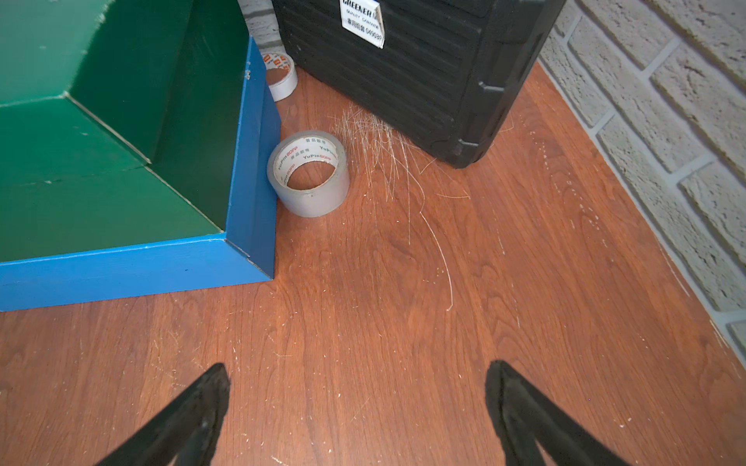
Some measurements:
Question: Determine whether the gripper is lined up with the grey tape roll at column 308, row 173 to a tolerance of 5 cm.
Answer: Nope.

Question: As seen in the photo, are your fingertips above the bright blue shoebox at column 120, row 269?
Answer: Nope.

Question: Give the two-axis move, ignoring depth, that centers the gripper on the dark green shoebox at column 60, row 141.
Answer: Left by 13.0 cm, then up by 6.9 cm.

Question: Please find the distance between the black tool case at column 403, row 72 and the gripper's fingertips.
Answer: Approx. 29.4 cm.

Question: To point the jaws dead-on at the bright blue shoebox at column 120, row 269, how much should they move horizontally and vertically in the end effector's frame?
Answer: Left by 22.2 cm, then down by 4.9 cm.

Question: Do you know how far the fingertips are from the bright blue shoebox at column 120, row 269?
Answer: Approx. 26.3 cm.

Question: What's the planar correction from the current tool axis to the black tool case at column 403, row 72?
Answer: Right by 4.3 cm, then up by 10.4 cm.

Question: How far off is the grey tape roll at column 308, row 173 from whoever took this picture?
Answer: Approx. 36.6 cm.

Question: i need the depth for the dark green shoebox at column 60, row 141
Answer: Approx. 11.2 cm.

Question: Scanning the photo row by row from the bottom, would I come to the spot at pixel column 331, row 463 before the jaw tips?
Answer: Yep.

